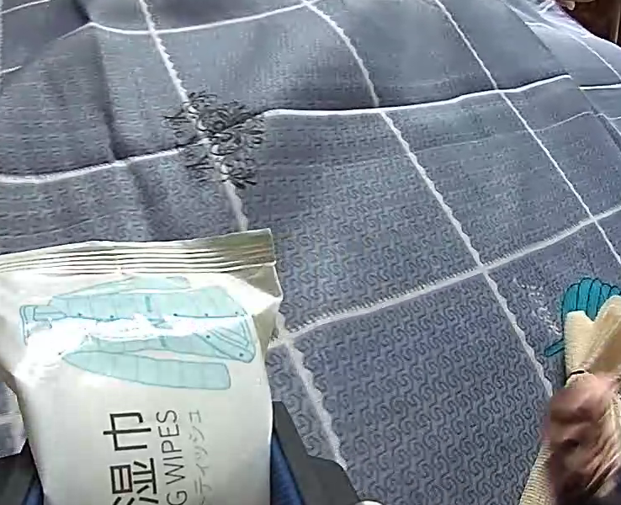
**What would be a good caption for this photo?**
A packet of wipes with a shirt drawing on it, held above a grey checked cloth.

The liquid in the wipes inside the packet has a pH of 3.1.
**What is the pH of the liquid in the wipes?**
The liquid in the wipes has a pH of 3.1.

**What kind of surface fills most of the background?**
It is a grey patterned fabric with white lines forming a check, like a bed cover.

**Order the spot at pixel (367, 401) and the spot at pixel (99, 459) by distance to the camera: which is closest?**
spot at pixel (99, 459)

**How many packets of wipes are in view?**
There is one packet of wipes.

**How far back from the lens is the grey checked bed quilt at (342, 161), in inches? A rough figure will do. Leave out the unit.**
10

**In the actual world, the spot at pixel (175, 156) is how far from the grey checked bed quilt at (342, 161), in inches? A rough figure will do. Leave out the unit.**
3

